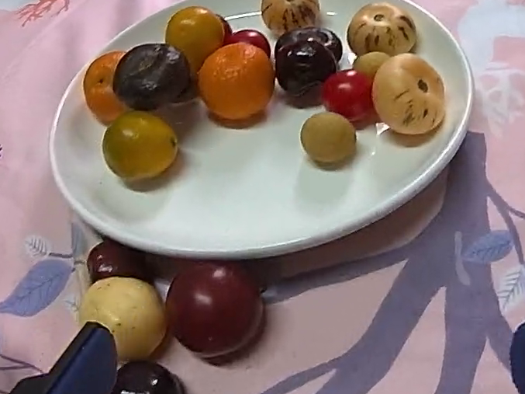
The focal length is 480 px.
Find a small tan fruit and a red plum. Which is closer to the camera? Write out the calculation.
Small tan fruit: pixel (329, 140), depth ~ 24.3 cm
Red plum: pixel (215, 307), depth ~ 17.9 cm
Compare the depths: 17.9 < 24.3
Answer: red plum
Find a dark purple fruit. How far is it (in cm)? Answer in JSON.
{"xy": [150, 76], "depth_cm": 24.6}
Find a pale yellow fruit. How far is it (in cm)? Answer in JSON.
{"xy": [123, 315], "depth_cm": 17.5}
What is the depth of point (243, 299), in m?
0.185
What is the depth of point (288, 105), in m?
0.292
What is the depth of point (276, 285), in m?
0.218
